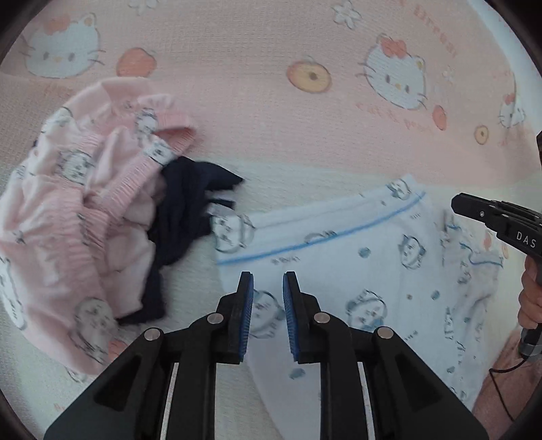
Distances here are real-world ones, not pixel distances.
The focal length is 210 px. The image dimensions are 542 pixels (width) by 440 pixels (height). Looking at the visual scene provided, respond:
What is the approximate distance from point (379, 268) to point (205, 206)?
0.142 meters

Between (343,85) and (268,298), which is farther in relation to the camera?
(343,85)

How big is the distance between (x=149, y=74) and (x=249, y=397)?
340mm

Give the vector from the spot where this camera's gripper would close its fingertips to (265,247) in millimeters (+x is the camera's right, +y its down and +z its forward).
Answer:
(-1, -20, 17)

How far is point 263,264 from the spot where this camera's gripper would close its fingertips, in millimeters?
16

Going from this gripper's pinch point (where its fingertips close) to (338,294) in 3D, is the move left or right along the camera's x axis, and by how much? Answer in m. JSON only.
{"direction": "right", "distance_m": 0.052}

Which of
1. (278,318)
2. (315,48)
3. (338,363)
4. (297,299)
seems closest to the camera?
(338,363)

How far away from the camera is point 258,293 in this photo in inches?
5.42

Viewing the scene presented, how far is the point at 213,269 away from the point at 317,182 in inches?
4.26

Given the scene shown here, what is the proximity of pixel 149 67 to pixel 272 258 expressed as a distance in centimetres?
26.7

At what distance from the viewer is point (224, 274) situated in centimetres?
13.9

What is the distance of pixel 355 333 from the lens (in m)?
0.064

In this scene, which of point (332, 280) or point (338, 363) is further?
point (332, 280)

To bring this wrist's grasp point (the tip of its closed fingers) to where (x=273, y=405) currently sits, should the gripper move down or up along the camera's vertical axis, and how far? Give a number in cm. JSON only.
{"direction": "down", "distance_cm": 9.9}

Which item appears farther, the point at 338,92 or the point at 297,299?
the point at 338,92

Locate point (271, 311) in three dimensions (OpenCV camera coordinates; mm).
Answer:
(2, 59, 135)

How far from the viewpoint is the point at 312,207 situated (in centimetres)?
16.0

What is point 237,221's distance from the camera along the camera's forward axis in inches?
5.82

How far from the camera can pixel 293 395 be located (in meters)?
0.118

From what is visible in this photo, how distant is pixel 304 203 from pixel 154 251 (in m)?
0.116

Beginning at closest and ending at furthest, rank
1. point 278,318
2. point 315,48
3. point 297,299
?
point 297,299 < point 278,318 < point 315,48

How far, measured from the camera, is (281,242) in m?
0.149

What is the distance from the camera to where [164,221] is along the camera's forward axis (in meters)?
0.130

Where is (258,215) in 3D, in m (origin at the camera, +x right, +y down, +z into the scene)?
(-0.007, -0.008, 0.153)

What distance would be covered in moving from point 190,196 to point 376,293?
15.7 cm

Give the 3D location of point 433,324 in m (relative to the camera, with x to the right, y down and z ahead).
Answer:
(0.156, 0.093, 0.134)

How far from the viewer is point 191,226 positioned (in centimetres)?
13.7
